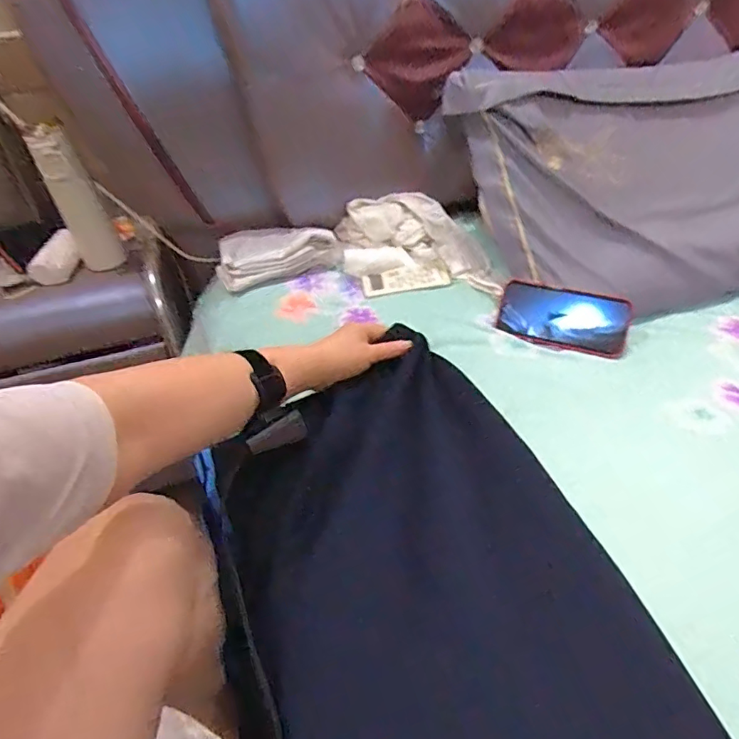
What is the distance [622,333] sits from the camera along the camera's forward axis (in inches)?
25.96

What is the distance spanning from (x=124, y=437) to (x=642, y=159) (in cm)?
81.3

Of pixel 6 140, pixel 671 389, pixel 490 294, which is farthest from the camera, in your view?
pixel 6 140

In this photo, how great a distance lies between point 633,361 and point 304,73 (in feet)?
2.173

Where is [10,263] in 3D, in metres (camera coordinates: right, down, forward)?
(-0.605, -0.179, 0.872)

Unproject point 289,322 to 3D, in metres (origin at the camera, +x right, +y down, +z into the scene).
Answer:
(-0.120, -0.071, 0.779)

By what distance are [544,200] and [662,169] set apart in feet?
0.624

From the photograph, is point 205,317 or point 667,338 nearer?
point 667,338

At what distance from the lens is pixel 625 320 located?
656mm

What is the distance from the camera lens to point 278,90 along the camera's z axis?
89.5cm

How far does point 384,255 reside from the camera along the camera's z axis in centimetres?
82.9

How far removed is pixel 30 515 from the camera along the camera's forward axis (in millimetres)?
300

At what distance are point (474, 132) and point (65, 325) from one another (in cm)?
76.3

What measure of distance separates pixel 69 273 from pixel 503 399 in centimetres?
75.4

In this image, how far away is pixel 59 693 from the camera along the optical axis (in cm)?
41.2

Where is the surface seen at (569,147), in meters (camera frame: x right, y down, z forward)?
(0.288, -0.320, 0.745)

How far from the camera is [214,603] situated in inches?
18.89

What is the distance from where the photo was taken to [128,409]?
1.322ft

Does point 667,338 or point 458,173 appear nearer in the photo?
point 667,338

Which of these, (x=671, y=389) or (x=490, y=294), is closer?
(x=671, y=389)

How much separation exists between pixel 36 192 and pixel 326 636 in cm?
100.8

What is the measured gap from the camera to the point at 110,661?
0.432m

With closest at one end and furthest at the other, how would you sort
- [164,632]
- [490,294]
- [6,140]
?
[164,632] → [490,294] → [6,140]
